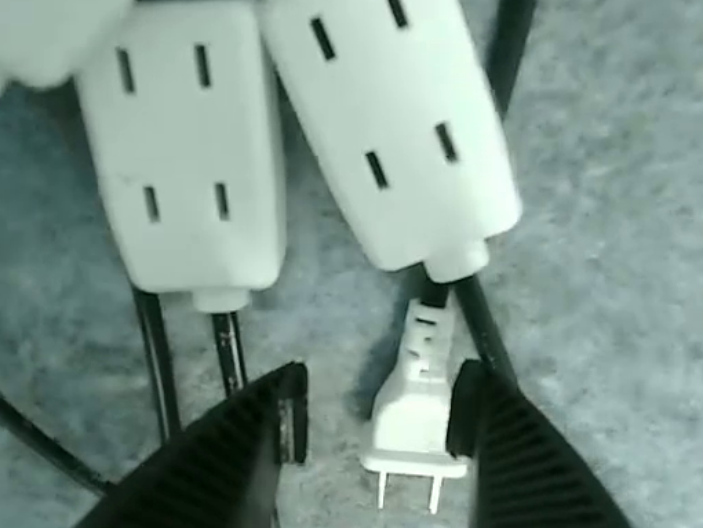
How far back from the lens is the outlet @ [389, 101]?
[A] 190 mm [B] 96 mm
[B] 96 mm
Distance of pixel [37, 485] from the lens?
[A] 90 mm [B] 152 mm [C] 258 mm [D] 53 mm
[B] 152 mm
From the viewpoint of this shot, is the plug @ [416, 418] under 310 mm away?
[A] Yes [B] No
[A] Yes
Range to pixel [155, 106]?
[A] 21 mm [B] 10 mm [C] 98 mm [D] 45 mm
[C] 98 mm
